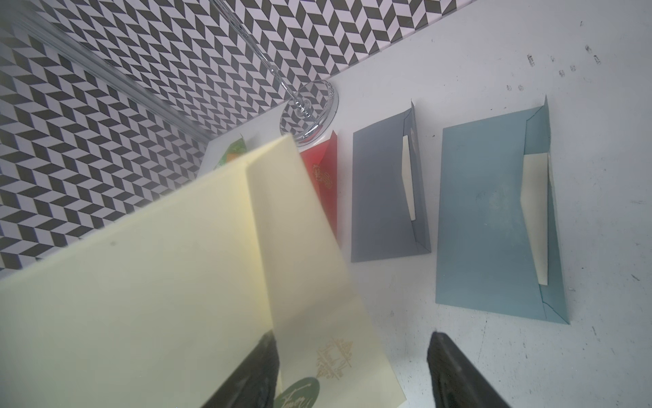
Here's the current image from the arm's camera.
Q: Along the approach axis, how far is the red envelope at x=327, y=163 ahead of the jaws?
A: 32.8 centimeters.
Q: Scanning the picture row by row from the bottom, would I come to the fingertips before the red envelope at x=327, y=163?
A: Yes.
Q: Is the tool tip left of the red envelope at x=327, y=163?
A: no
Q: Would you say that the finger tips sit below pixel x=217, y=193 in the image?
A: Yes.
